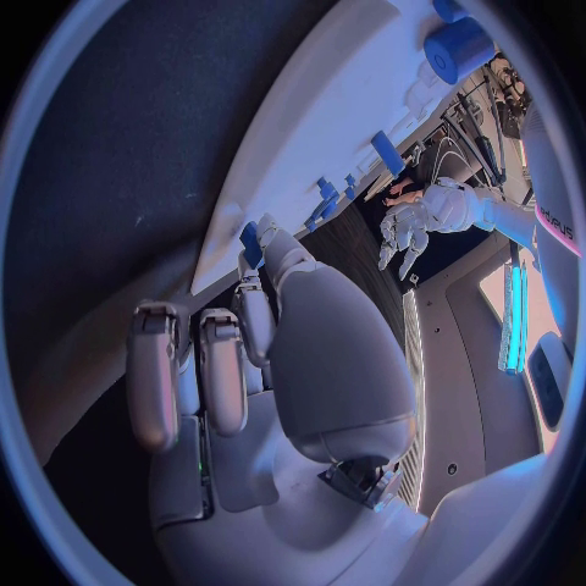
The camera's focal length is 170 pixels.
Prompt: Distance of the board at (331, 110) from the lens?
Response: 5.6 cm

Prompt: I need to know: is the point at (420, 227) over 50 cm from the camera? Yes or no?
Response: no

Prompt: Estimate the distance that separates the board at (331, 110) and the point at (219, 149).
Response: 5.3 cm

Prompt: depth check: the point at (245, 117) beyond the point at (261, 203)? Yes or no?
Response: no

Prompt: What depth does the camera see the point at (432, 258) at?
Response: 217.2 cm

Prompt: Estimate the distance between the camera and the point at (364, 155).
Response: 16.6 cm

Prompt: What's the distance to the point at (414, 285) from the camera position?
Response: 251.0 cm

